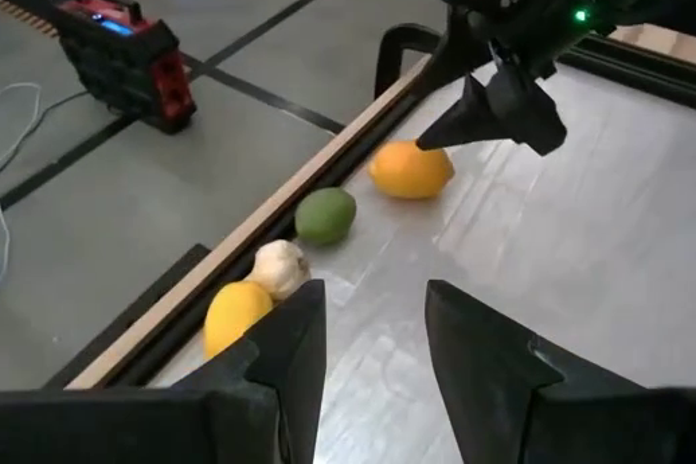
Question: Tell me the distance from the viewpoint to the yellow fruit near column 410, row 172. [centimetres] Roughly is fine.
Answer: 39

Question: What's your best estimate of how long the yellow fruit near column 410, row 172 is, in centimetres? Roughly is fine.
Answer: 8

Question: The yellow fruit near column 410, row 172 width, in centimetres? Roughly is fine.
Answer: 5

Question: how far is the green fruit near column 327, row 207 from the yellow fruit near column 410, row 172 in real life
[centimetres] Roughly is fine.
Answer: 9

